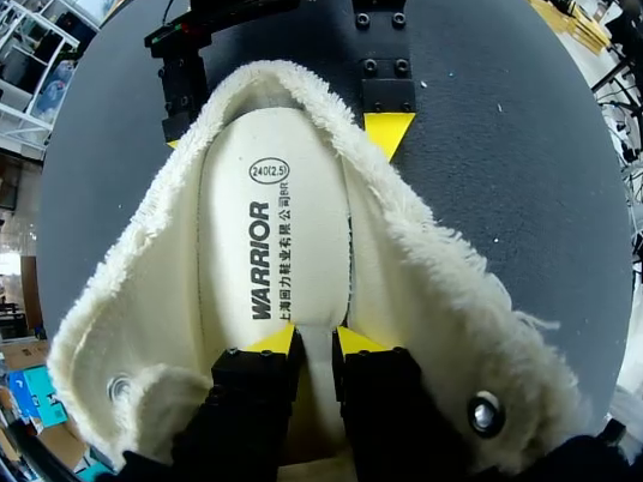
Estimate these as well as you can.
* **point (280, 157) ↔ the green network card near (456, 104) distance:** Not in frame.
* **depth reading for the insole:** 4.2 in.
